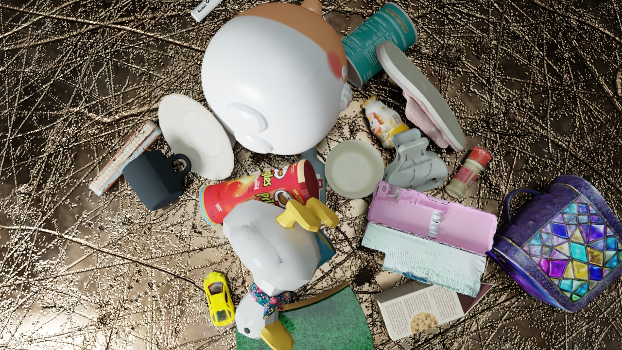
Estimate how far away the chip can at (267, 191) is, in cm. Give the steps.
Edges: (200, 210), (317, 178)
Physical span across the line of sight ≈ 23.1 cm
Span in the image = √((317 − 200)² + (210 − 178)²) = 121 px
Focal length ≈ 450 px
Depth = focal length × physical span ÷ span in the image = 450 × 23.1 ÷ 121 = 85.9 cm
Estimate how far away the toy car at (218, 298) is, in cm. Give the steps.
Edges: (213, 271), (225, 325)
Physical span across the line of sight ≈ 11.0 cm
Span in the image = √((225 − 213)² + (325 − 271)²) = 55 px
Depth = focal length × physical span ÷ span in the image = 450 × 11.0 ÷ 55 = 90.0 cm
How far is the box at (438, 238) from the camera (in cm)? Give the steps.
Edges: (368, 211), (492, 248)
Physical span across the line of sight ≈ 23.6 cm
Span in the image = √((492 − 368)² + (248 − 211)²) = 129 px
Depth = focal length × physical span ÷ span in the image = 450 × 23.6 ÷ 129 = 82.3 cm
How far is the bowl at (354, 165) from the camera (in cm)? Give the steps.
Edges: (324, 169), (384, 169)
Physical span across the line of sight ≈ 11.8 cm
Span in the image = 384 − 324 = 60 px
Depth = focal length × physical span ÷ span in the image = 450 × 11.8 ÷ 60 = 88.5 cm
